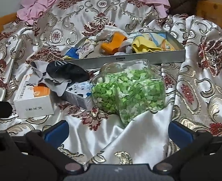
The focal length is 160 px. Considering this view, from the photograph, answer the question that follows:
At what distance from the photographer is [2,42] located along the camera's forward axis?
0.466 m

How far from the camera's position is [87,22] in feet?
2.239

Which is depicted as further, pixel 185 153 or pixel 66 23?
pixel 66 23

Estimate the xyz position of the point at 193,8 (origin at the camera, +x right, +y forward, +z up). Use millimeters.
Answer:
(442, 674, 438)

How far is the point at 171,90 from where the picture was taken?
299mm

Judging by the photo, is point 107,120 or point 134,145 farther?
point 107,120

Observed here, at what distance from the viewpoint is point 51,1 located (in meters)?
0.973

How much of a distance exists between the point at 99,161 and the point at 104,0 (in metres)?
0.790

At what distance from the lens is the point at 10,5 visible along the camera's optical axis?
43.06 inches

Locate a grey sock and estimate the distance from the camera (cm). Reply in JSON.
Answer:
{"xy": [54, 85], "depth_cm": 31.4}

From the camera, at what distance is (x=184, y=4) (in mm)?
682

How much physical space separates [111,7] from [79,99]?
570mm

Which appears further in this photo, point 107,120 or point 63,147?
point 107,120

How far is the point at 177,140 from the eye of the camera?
0.111 metres

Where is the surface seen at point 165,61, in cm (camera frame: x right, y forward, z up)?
(14.9, 40.6, 7.9)

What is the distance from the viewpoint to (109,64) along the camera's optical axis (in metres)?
0.361

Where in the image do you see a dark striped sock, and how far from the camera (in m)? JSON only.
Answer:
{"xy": [67, 70], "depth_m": 0.325}

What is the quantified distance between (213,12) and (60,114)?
71.6 centimetres

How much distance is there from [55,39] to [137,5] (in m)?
0.447

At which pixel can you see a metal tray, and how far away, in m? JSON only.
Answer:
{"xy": [158, 57], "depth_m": 0.400}
